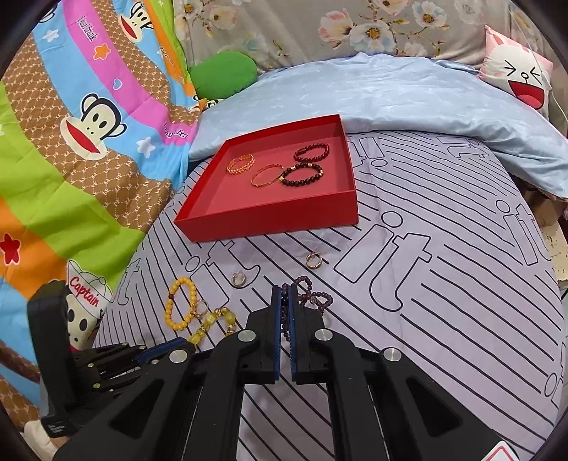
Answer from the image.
am i right that the red tray at [270, 216] is further from camera than the light blue pillow at [408, 92]
Return a boolean.
Answer:
false
How far does pixel [459, 199] lie from the point of view of this shot in centimeters?
Answer:
21.4
depth check: the green cushion at [224, 73] beyond pixel [423, 246]? Return a boolean.
Answer:
true
What's the 3D distance pixel [423, 246] to pixel [426, 323] in centimeters?
Answer:
8.4
pixel [400, 210] or pixel [426, 323] nearer to camera
Answer:
pixel [426, 323]
Give me the range from the camera to pixel [422, 325]. Measure in centimeters.
Answer:
15.4
How far is pixel [180, 265] from me, looking through this camera in centimeters?
Answer:
29.4
In this photo, does pixel [125, 345] lie less than 8 centimetres from the point the shot was taken from? Return a boolean.
Answer:
false
